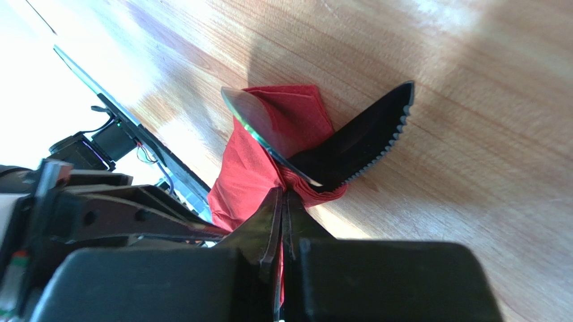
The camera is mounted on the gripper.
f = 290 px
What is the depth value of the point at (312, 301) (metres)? 0.031 metres.
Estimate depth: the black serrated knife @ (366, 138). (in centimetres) 8.1 centimetres.
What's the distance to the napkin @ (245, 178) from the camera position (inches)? 6.2 inches.
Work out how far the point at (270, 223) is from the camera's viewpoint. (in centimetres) 9.4 centimetres.
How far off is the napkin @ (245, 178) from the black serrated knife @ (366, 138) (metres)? 0.089 metres.
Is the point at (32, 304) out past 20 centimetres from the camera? No.
